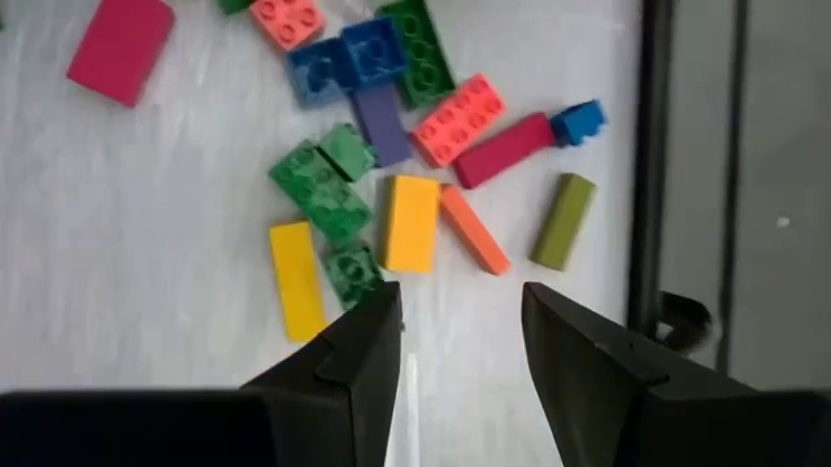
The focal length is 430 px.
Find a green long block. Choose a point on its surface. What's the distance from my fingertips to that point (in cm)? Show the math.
Where the fingertips would meet: at (454, 305), depth ≈ 10.9 cm
Green long block: at (575, 188), depth ≈ 31.7 cm
Ahead = object depth − fingertip depth = 31.7 − 10.9 = 20.8 cm
Right of the fingertips ≈ 11.1 cm
Down from the fingertips ≈ -5.2 cm
Straight-line distance = √(ahead² + right² + down²) = √(20.8² + 11.1² + (-5.2)²) = 24.1 cm
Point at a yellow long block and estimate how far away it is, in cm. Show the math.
Location: (292, 248)
Edges: (278, 285), (317, 279)
Apparent size = √((317 − 278)² + (285 − 279)²) = 39 px
Actual size ≈ 2.3 cm
Depth = focal length × actual size / apparent size = 430 × 2.3 / 39 = 25.4 cm
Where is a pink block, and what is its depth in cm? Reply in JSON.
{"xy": [131, 25], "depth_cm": 22.8}
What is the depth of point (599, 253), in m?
0.344
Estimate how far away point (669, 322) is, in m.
0.358
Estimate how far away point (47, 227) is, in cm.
23.5
